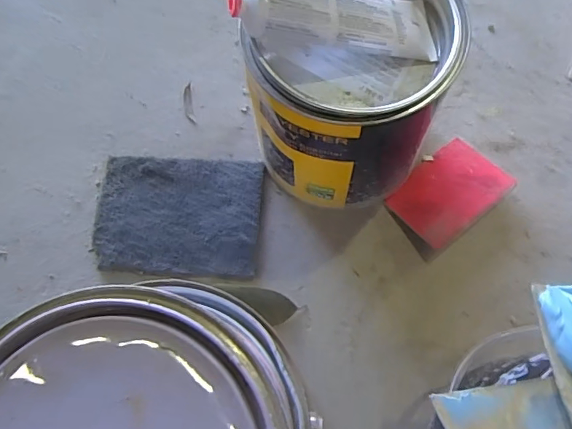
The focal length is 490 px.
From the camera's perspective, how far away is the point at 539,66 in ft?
1.619

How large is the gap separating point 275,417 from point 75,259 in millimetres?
329

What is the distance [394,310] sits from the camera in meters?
0.420

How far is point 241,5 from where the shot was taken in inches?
11.83

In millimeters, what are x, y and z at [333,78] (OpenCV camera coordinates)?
(33, -95, 343)

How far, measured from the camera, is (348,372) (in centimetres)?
40.4

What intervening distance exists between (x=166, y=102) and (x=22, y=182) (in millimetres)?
158

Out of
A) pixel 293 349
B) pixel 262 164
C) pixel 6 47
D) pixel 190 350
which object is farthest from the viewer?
pixel 6 47

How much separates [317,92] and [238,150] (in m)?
0.152

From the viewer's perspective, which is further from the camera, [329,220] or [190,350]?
[329,220]

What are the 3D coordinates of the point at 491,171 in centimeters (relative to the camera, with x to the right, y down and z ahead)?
(18.7, -3.9, 44.9)

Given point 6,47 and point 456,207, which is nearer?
point 456,207

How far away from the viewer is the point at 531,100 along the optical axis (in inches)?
18.95

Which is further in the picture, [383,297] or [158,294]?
[383,297]

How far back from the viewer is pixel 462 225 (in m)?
0.430

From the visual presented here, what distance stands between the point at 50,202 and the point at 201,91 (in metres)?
0.182

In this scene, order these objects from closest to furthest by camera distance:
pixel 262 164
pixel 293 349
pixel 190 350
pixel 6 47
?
1. pixel 190 350
2. pixel 293 349
3. pixel 262 164
4. pixel 6 47

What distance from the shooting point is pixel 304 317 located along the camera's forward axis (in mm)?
420

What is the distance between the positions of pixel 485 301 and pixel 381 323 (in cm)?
9.0

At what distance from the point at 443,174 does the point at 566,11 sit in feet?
0.777

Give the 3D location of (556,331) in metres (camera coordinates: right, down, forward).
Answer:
(0.137, 0.059, 0.249)

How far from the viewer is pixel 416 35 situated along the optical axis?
1.126 feet

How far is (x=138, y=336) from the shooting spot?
0.610 feet
